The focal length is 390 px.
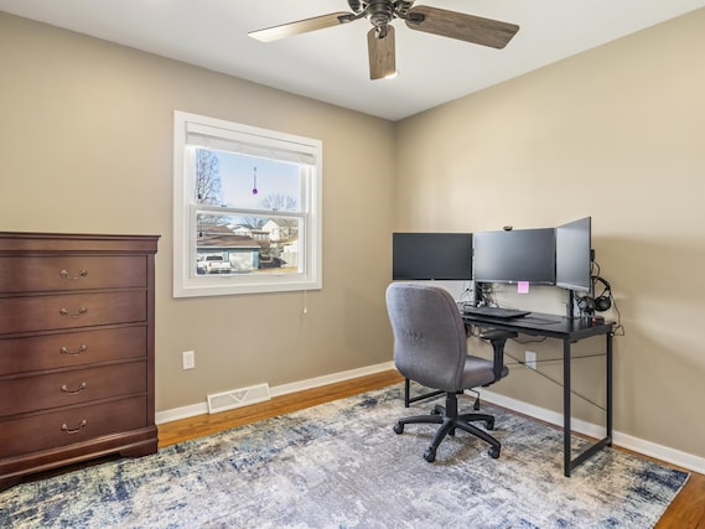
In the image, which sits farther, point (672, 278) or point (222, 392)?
point (222, 392)

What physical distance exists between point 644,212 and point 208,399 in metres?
3.22

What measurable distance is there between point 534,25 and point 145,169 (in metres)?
2.66

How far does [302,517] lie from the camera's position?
5.86ft

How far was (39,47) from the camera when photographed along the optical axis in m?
2.41

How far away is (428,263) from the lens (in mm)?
3244

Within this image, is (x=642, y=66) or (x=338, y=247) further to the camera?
(x=338, y=247)

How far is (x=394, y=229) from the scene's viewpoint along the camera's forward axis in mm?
4119

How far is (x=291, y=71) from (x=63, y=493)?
2933 millimetres

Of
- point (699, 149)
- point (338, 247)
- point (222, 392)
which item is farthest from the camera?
point (338, 247)

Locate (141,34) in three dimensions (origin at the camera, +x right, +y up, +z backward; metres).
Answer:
(-1.32, 1.45, -2.52)

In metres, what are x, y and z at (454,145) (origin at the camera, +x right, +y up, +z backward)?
(0.91, 1.07, -3.49)

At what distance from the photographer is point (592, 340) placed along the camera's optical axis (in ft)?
8.36

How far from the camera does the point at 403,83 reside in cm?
316

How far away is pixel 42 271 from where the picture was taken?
6.85 feet

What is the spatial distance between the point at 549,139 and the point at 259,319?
103 inches

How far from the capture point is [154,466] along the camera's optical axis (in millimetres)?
2229

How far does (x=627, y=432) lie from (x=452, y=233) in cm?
183

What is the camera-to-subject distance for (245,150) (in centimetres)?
315

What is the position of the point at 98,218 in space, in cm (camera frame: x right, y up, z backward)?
(-163, 30, -259)

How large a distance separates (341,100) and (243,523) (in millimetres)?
3204

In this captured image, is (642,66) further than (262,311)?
No

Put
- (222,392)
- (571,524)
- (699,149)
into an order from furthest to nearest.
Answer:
(222,392) → (699,149) → (571,524)
